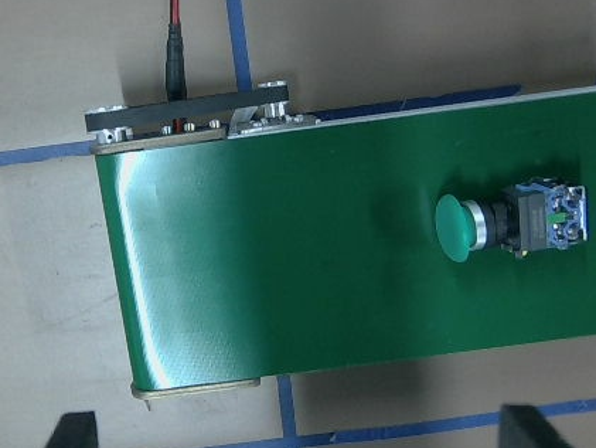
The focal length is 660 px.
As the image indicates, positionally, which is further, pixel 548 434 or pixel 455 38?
pixel 455 38

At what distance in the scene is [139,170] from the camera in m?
0.376

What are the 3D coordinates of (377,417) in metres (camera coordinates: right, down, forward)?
(0.058, 0.144, 0.505)

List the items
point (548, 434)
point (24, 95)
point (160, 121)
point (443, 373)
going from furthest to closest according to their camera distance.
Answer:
1. point (443, 373)
2. point (24, 95)
3. point (160, 121)
4. point (548, 434)

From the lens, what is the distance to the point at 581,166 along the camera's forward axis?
0.400 meters

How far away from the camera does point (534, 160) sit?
1.301ft

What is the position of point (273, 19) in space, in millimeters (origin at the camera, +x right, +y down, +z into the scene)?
(-16, -137, 433)

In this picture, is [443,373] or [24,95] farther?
[443,373]

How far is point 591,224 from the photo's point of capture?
40.8cm

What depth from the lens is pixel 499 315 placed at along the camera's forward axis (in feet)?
1.360

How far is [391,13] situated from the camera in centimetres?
43.9

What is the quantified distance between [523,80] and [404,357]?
20.5cm

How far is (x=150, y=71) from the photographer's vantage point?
0.433 m

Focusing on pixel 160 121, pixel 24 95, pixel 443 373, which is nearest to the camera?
pixel 160 121

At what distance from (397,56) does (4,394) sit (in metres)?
0.373

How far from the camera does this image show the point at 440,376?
502 millimetres

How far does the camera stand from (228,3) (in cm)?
42.7

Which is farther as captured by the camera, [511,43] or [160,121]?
[511,43]

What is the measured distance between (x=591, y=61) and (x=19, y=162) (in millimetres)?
397

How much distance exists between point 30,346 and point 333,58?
29.9 cm

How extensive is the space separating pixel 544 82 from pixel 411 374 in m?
0.227

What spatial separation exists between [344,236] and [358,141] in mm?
57

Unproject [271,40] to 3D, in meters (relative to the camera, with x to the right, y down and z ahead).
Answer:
(-0.018, -0.123, 0.436)
